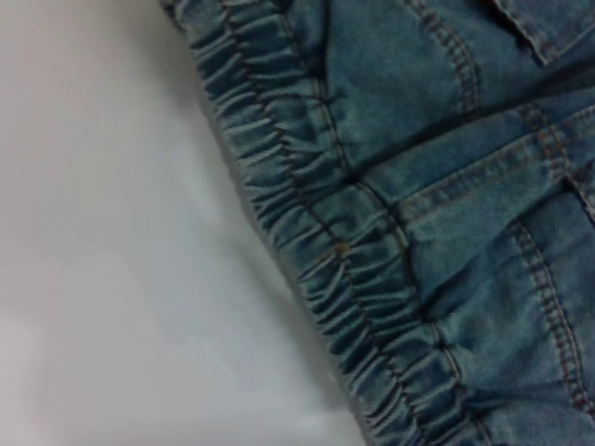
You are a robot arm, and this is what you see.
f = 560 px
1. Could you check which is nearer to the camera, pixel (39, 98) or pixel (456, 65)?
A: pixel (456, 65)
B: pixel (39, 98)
B
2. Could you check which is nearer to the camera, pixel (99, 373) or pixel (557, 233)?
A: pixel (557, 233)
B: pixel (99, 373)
B
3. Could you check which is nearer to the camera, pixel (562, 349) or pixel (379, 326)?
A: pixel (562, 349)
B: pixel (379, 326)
B
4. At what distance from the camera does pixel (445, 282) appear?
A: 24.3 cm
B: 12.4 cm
A
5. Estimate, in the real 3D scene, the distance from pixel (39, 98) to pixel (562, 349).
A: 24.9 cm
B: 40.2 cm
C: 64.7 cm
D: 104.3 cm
A
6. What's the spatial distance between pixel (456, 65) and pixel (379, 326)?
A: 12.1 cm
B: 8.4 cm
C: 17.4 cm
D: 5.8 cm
A
